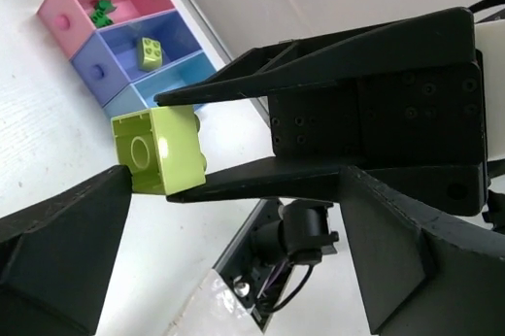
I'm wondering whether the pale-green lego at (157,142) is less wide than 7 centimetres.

Yep

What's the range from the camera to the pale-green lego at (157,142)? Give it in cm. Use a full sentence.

The range from the camera to the pale-green lego at (157,142) is 13.7 centimetres.

